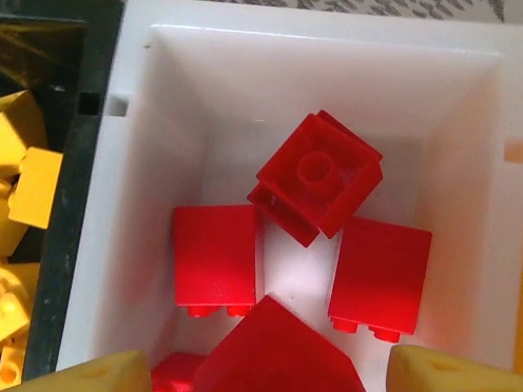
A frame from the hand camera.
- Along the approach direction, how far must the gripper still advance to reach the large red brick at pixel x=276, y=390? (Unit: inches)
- 0.3 inches
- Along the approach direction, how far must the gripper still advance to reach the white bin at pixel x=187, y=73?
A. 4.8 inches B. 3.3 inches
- B
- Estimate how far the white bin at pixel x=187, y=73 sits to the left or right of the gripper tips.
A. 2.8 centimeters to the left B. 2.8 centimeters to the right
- A
